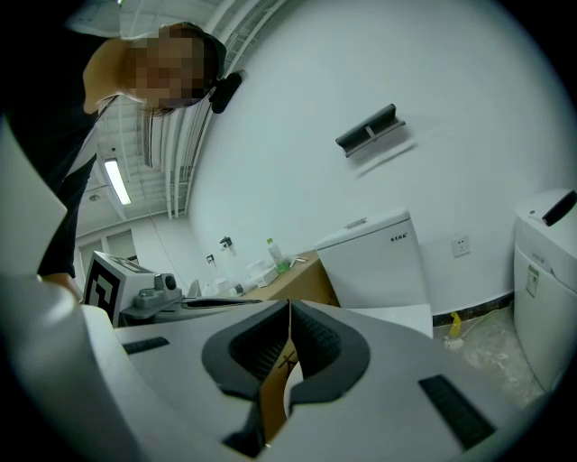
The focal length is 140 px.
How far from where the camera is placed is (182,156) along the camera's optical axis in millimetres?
1665

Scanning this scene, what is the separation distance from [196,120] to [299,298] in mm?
2227

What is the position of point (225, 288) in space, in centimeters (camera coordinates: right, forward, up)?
(-88.1, 170.2, -76.1)

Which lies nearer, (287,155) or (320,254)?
(320,254)

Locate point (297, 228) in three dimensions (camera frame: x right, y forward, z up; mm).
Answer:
(53, 899, 27)

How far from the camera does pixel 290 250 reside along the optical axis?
0.996m

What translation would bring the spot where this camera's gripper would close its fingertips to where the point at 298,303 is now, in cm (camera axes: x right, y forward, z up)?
(1.4, -0.9, -0.1)

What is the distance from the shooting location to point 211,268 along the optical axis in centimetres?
277.1

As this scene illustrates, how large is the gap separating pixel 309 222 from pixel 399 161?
56.5 centimetres

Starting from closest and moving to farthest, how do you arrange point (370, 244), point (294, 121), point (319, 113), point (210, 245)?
point (370, 244) < point (319, 113) < point (294, 121) < point (210, 245)

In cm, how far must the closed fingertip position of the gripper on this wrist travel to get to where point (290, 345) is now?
40.1

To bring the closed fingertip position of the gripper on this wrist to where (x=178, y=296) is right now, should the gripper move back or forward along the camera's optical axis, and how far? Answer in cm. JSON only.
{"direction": "forward", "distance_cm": 2.4}

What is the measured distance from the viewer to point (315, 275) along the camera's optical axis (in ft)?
1.777

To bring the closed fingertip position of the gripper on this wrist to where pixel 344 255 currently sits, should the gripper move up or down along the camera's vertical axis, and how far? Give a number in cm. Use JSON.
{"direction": "down", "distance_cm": 2.9}

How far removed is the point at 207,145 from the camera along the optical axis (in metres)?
1.516

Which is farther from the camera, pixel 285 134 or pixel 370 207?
pixel 285 134

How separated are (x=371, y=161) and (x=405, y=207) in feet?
0.808

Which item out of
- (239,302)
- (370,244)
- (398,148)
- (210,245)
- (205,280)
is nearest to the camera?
(239,302)

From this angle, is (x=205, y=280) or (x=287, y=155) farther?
(x=205, y=280)

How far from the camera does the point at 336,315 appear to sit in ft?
0.250

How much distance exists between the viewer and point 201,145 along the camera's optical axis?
1.592 m

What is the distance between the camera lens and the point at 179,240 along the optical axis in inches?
116.01

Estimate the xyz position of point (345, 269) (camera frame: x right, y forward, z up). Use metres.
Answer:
(0.206, 0.475, -0.135)

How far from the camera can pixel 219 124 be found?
4.026ft

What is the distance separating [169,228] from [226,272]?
7.561 ft

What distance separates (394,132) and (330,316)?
72.0 cm

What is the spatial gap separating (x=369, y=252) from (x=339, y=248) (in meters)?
0.105
